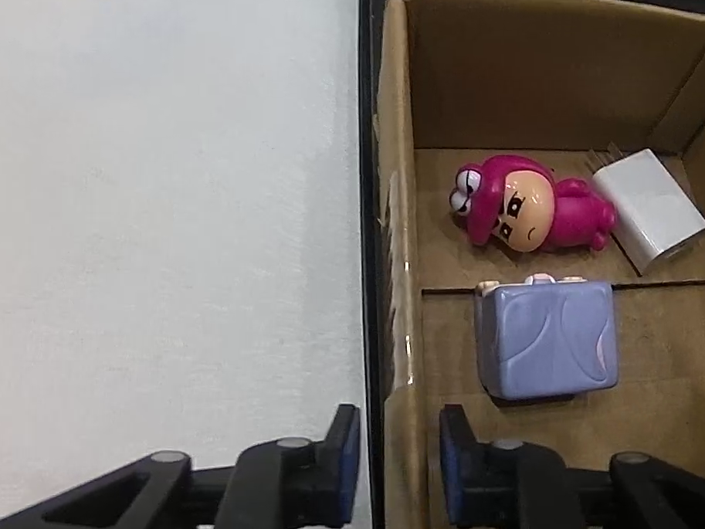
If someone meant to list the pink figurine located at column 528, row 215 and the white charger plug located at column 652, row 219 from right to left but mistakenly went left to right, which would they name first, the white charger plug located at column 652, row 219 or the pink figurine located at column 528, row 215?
the pink figurine
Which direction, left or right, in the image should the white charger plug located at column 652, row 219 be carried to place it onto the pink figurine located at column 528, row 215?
left
